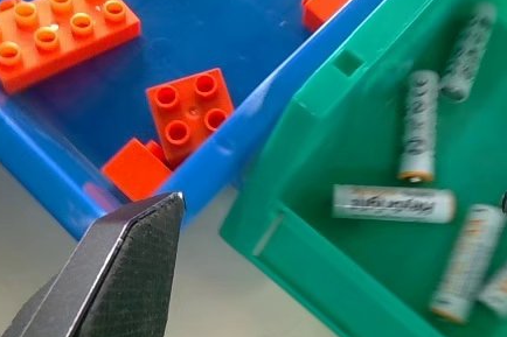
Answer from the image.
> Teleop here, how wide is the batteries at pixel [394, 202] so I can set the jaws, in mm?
14 mm
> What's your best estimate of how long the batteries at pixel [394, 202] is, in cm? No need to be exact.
5 cm
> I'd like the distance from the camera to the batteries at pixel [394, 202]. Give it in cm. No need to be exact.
19 cm
